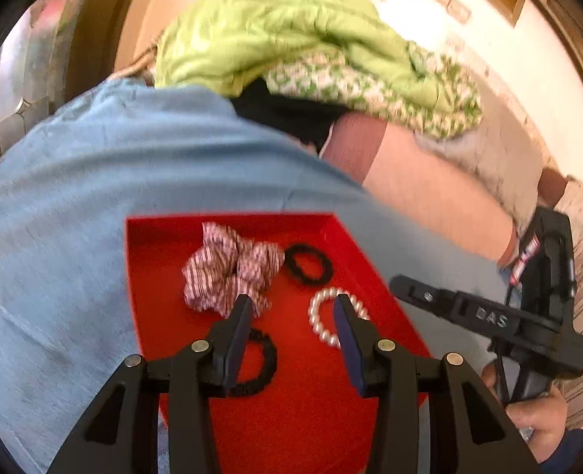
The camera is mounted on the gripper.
What is the Euclidean distance between the surface at x=381, y=67 and the surface at x=168, y=340? Tell me briefly. 60.3 cm or so.
What is the Euclidean distance between the surface at x=412, y=351 and the surface at x=376, y=294? Tell me briefly. 7.9 cm or so.
What is the Euclidean distance between the surface at x=231, y=129 and the surface at x=386, y=289? Tell me briefly. 33.2 cm or so.
From the camera, how far is the surface at x=146, y=229? Tell me briefly. 16.9 cm or so.
